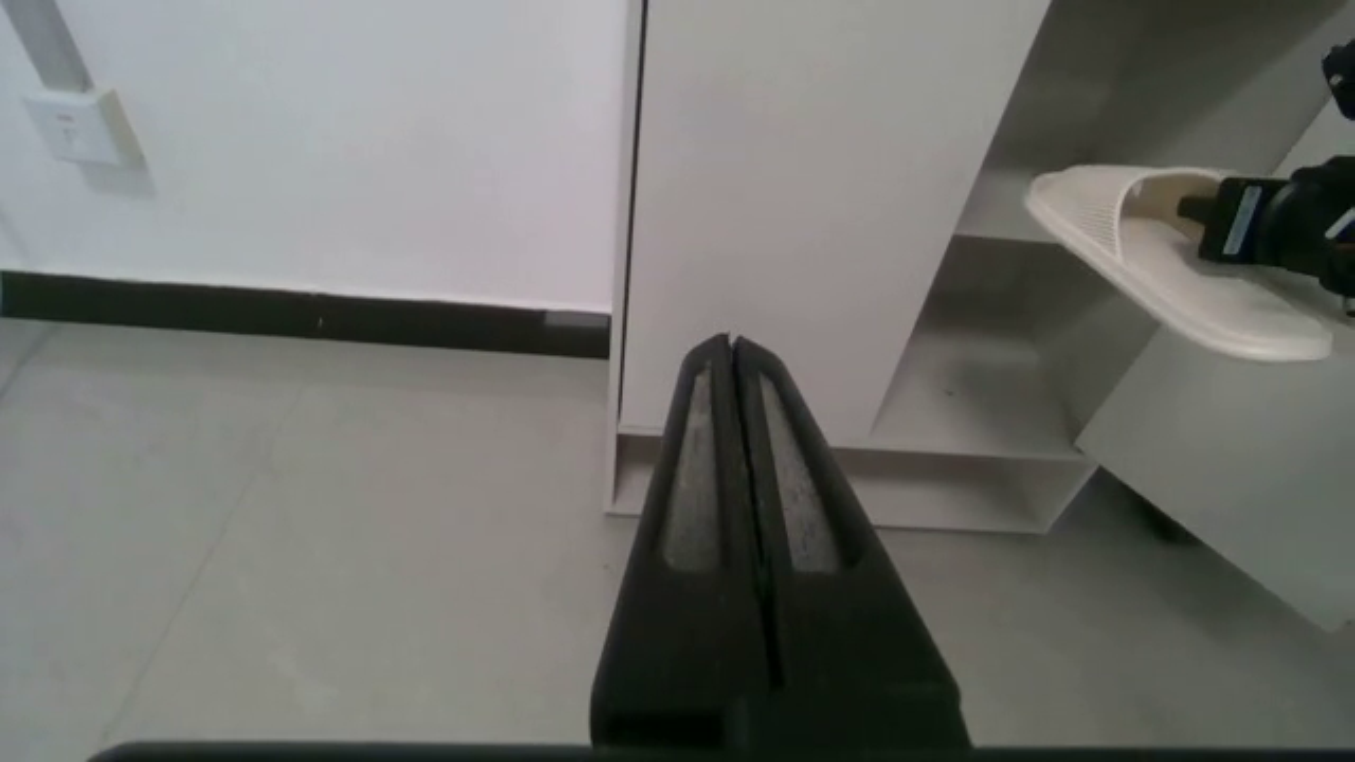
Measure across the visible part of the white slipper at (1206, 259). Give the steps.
True span ≈ 17.1 cm
Edges: (1085, 165), (1328, 354)
Apparent span = √((1328 − 1085)² + (354 − 165)²) = 308 px
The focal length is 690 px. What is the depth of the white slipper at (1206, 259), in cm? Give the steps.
Depth = focal length × true span ÷ apparent span = 690 × 17.1 ÷ 308 = 38.3 cm
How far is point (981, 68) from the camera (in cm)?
43.9
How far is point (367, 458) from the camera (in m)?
0.758
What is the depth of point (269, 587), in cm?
64.4
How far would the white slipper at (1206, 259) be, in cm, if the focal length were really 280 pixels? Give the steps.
Depth = focal length × true span ÷ apparent span = 280 × 17.1 ÷ 308 = 15.5 cm
